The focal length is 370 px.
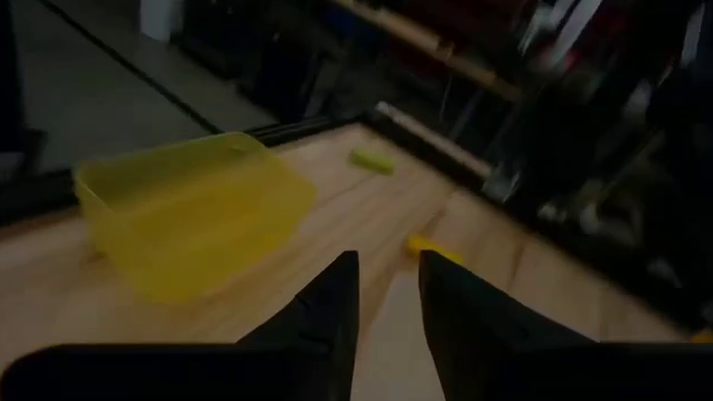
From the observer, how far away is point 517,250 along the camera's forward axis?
1.961 ft

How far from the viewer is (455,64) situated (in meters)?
2.543

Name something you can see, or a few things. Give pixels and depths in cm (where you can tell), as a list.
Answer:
- green block (371, 163): 63.3 cm
- yellow block (427, 243)
- yellow tray (193, 213): 38.3 cm

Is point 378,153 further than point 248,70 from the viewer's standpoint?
No

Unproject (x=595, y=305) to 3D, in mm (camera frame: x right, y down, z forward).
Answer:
(366, 161, 559)

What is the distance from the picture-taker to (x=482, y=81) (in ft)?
8.258

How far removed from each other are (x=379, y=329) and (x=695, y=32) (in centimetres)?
49.0

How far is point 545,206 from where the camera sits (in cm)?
68.8

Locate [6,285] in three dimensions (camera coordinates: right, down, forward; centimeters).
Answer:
(-25.0, 6.0, 26.1)

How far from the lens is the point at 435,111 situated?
3.265m

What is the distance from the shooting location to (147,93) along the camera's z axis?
6.777ft

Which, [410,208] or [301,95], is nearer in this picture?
[410,208]

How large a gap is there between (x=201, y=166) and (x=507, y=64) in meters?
2.615

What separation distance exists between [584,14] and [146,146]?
2.469m

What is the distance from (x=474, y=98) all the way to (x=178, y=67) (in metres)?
2.095

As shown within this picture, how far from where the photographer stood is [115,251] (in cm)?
29.6

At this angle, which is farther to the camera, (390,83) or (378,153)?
(390,83)

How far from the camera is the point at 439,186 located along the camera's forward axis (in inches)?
26.40
